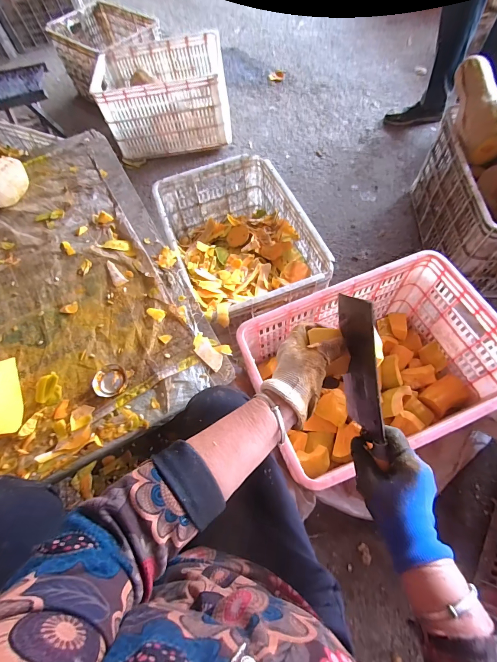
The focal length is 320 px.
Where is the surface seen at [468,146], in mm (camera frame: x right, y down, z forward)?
(612, -514, 880)

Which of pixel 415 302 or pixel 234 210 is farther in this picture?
pixel 234 210

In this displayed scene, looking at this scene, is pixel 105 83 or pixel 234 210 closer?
pixel 234 210

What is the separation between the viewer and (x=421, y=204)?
113.1cm

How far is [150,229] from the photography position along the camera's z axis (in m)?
0.836

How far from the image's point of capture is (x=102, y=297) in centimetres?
73.2

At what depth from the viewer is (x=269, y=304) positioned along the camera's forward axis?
0.756 metres

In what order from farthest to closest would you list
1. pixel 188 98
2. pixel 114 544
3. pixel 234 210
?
pixel 188 98, pixel 234 210, pixel 114 544

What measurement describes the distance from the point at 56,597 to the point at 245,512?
0.257 metres

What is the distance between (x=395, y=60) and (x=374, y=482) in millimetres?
2146

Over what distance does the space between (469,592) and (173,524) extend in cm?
29.0

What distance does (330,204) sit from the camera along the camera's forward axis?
4.089 feet

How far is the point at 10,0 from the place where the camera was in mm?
1821

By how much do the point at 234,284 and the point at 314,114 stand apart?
1227mm

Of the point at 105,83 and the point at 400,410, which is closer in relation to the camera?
the point at 400,410

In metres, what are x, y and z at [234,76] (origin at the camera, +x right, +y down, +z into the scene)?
(-0.076, -1.377, 1.711)

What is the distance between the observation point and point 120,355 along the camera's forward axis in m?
0.656

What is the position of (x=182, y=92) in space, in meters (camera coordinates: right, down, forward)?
(-0.253, -0.918, 1.217)

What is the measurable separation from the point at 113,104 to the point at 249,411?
1.424m

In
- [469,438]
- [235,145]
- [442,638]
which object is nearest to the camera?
[442,638]

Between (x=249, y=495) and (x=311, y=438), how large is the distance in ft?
1.324

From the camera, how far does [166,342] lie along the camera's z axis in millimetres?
658

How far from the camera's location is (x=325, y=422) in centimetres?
80.1
